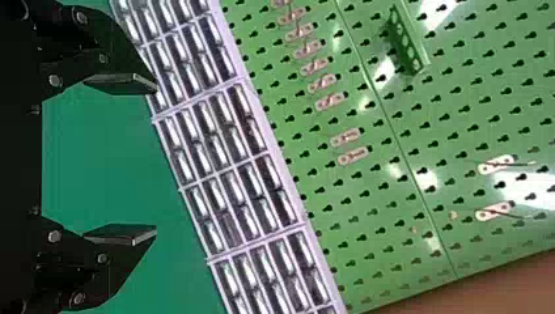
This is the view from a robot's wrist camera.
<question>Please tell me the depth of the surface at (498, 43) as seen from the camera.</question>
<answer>About 66.5 centimetres from the camera.</answer>
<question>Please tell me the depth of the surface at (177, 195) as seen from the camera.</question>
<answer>About 59.2 centimetres from the camera.</answer>
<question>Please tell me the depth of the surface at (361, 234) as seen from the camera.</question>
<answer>About 70.7 centimetres from the camera.</answer>
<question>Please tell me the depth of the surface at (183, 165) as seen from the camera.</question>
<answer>About 60.4 centimetres from the camera.</answer>
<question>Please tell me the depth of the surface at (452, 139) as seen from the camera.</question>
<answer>About 67.8 centimetres from the camera.</answer>
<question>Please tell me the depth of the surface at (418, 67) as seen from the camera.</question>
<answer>About 64.3 centimetres from the camera.</answer>
